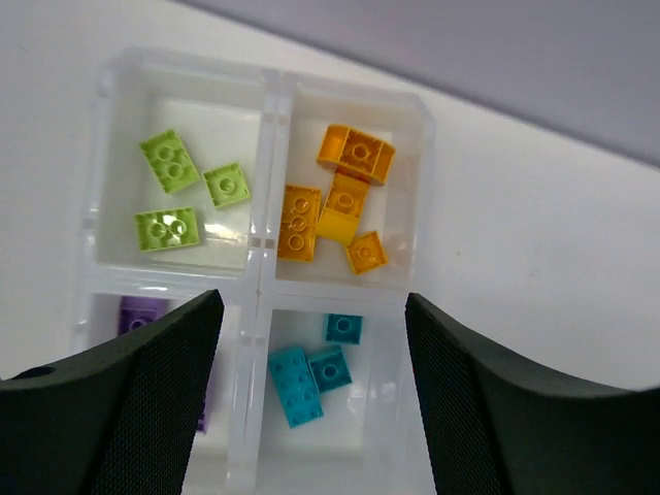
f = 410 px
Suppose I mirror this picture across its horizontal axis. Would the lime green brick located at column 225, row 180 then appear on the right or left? Left
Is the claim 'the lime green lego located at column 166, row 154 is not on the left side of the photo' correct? No
